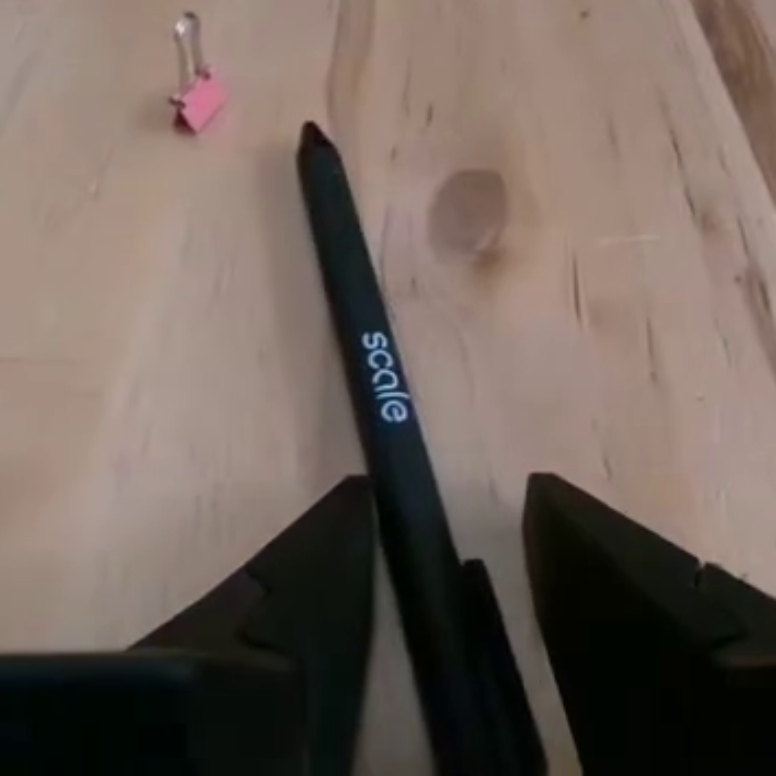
| measured fingertip distance to the small pink binder clip near [198, 97] (centimeters) | 12.0 |
| the slim black pen near [375, 382] left-right offset from the gripper axis (centimeters) | left: 1.4 |
| forward distance from the fingertips along the approach axis to the slim black pen near [375, 382] (centimeters) | 1.5 |
